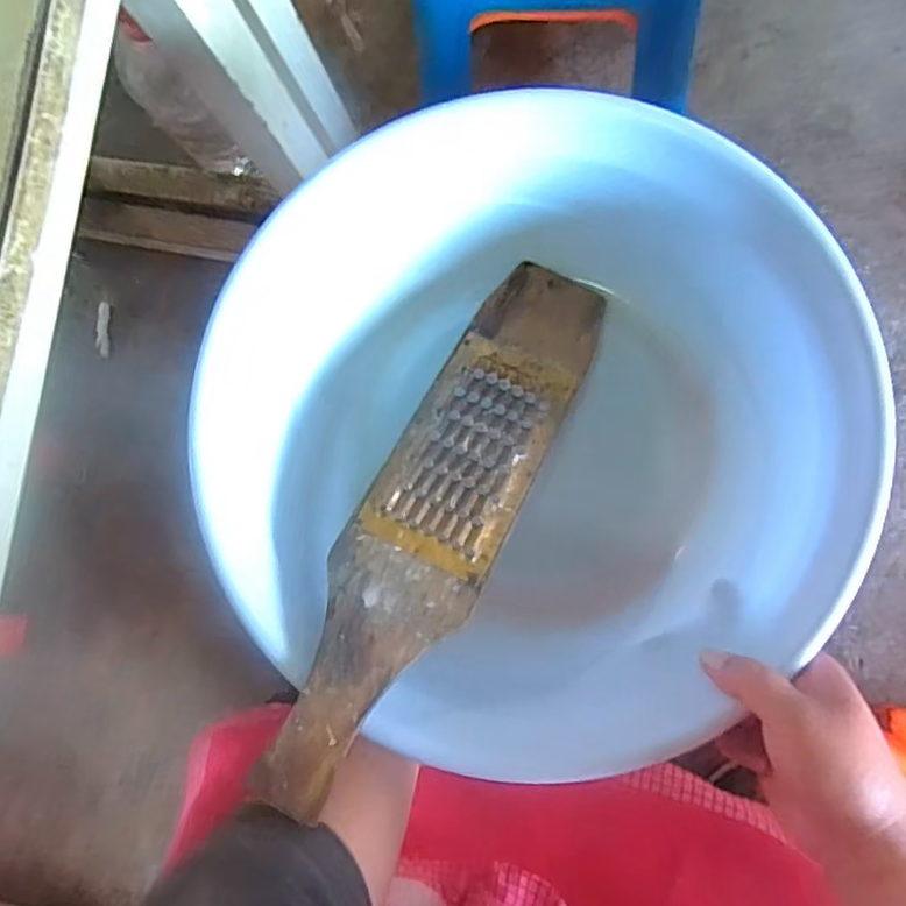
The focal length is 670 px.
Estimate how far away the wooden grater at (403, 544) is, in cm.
42.0
